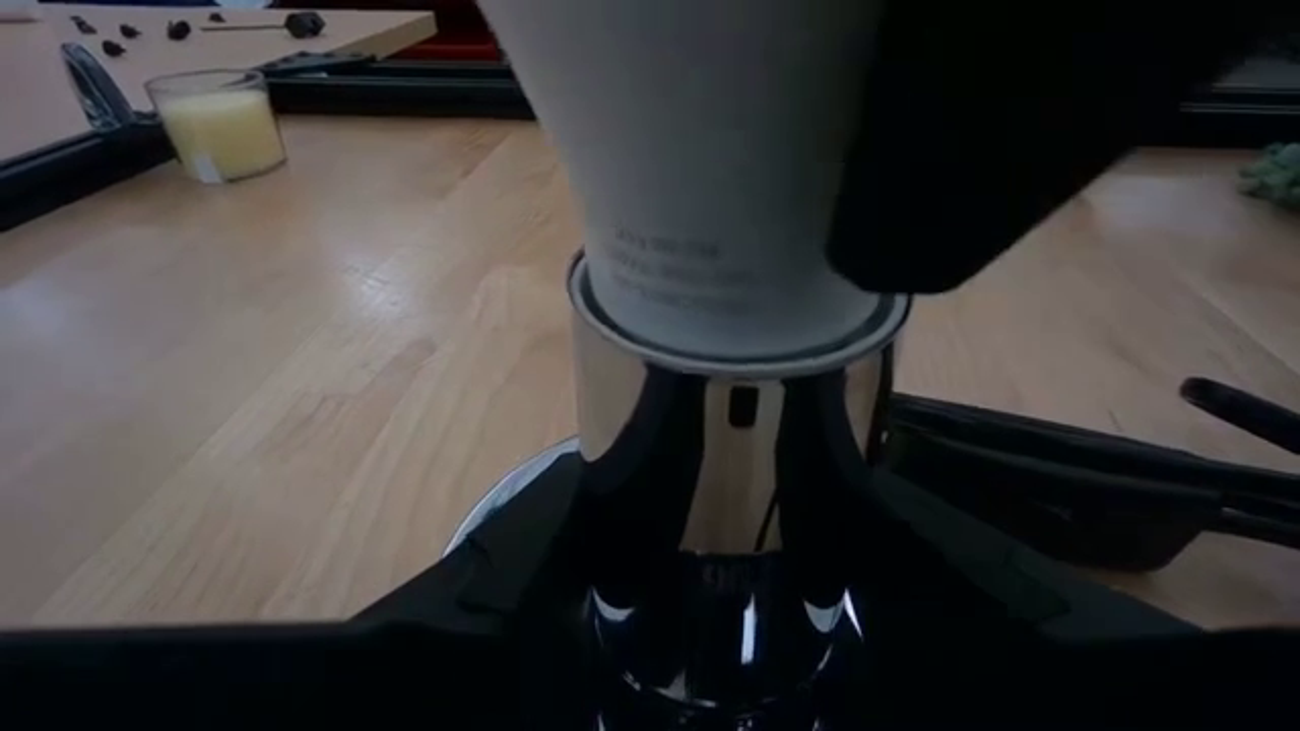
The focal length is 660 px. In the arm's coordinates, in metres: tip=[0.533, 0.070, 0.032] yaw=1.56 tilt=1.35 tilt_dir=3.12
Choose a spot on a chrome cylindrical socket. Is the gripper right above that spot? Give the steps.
Chrome cylindrical socket: pixel (726, 510)
Where the gripper would land: (704, 631)
Gap right in the image ≈ -0.002 m
Gap up in the image ≈ -0.026 m, ignoring height (the point only appears above the landing spot because of the viewpoint)
Image right, in the arm's axes = (cos(yaw), sin(yaw)) = (cos(1.56), sin(1.56)) = (0.011, 1.000)
Image up, in the arm's axes = (-sin(yaw), cos(yaw)) = (-1.000, 0.011)
Move = gap right × image right + gap up × image up = -0.002 × (0.011, 1.000) + (-0.026) × (-1.000, 0.011) = (0.026, -0.002) m
Goal = tip + move = (0.533, 0.070) + (0.026, -0.002) = (0.559, 0.068) m
Distance to move = √(0.026² + (-0.002)²) = 0.026 m
Lined up (within 0.02 m)? 0.026 ≥ 0.02, so no
